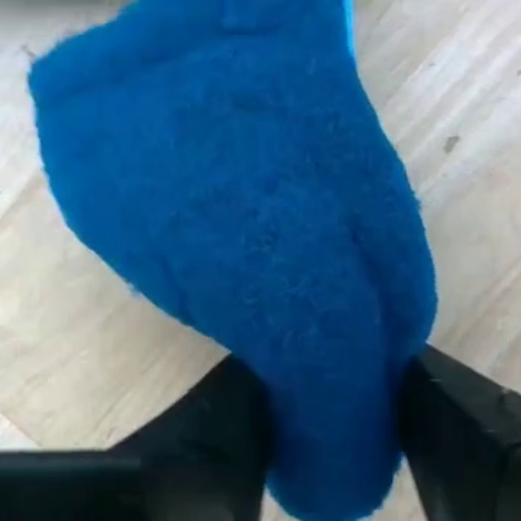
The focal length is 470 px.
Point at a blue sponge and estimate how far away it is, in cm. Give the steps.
Location: (340, 361)
Endpoints: (144, 293), (417, 203)
Size in pixels = √((417 - 144)² + (293 - 203)²) = 287 px
Actual size ≈ 4.9 cm
Depth = focal length × actual size / size in pixels = 470 × 4.9 / 287 = 8.0 cm
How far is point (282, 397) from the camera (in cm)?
8.1
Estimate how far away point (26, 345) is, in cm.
11.1
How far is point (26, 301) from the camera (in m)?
0.109
